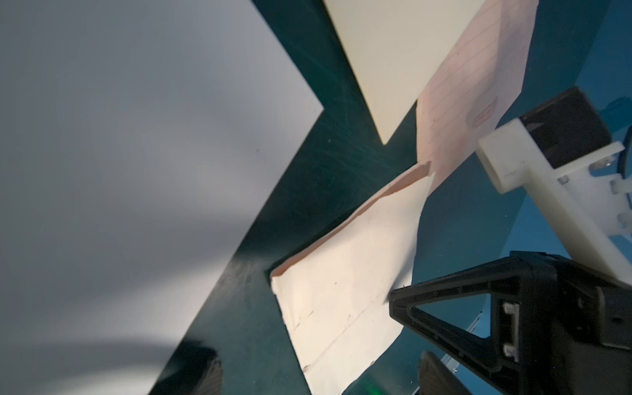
Is the envelope @ 347,311 nearer to the camera than the spot at pixel 177,204, or the other way round?
a. the envelope @ 347,311
b. the spot at pixel 177,204
-> b
I want to know how far the spot at pixel 492,155 is from the camera.
a. 51 mm
b. 82 mm
c. 131 mm
d. 32 mm
-> c
I'm checking: the spot at pixel 423,177 further than 260 mm from the camera?
a. Yes
b. No
-> b
